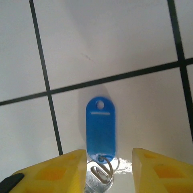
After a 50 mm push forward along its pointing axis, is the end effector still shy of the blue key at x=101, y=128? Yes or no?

No.

